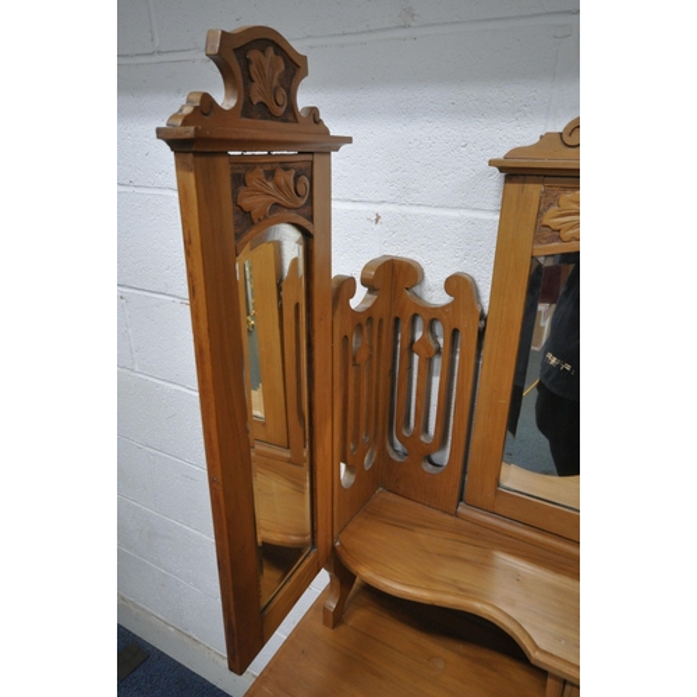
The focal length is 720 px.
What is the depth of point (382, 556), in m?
1.09
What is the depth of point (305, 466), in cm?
101.5
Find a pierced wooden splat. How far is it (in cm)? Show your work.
Location: (403, 385)
Edge pixels: (395, 491), (409, 259)
Size in pixels = √((409 − 395)² + (491 − 259)²) = 232 px
Actual size ≈ 37.0 cm
Depth = focal length × actual size ÷ size in pixels = 720 × 37.0 ÷ 232 = 114.8 cm
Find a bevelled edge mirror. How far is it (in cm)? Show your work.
Location: (262, 322)
Edge pixels: (246, 668), (251, 27)
Size in pixels = √((251 − 246)² + (668 − 27)²) = 641 px
Actual size ≈ 76.6 cm
Depth = focal length × actual size ÷ size in pixels = 720 × 76.6 ÷ 641 = 86.0 cm
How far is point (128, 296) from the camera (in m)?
1.52
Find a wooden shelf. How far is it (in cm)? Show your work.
Location: (470, 576)
Edge pixels: (353, 520), (576, 626)
Size in pixels = √((576 − 353)² + (626 − 520)²) = 247 px
Actual size ≈ 36.6 cm
Depth = focal length × actual size ÷ size in pixels = 720 × 36.6 ÷ 247 = 106.7 cm
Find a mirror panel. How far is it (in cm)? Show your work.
Location: (526, 345)
Edge pixels: (522, 533), (542, 135)
Size in pixels = √((542 − 522)² + (533 − 135)²) = 399 px
Actual size ≈ 58.5 cm
Depth = focal length × actual size ÷ size in pixels = 720 × 58.5 ÷ 399 = 105.6 cm
